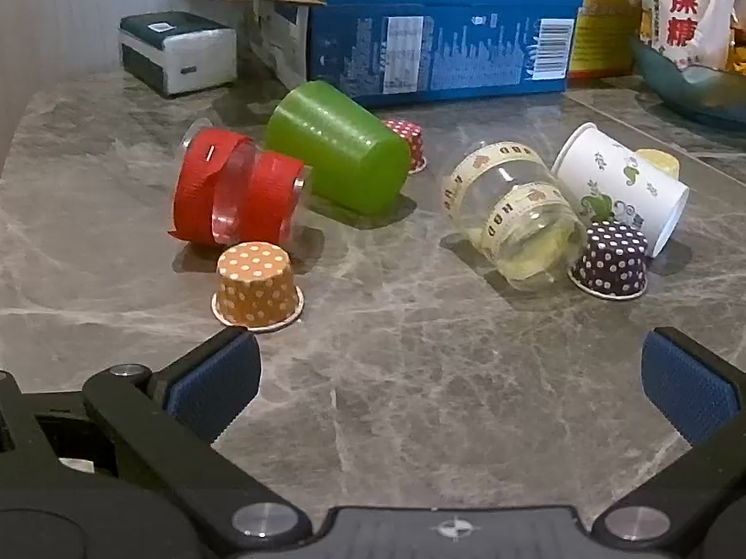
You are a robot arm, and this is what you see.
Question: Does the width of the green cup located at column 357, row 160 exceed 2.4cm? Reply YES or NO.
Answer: YES

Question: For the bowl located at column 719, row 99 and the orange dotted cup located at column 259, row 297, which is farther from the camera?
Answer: the bowl

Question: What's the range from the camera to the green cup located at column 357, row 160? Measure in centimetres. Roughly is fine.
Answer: 38cm

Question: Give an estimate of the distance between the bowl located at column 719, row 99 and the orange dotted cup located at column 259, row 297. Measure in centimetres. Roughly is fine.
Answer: 50cm

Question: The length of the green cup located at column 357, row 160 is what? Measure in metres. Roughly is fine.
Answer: 0.10m

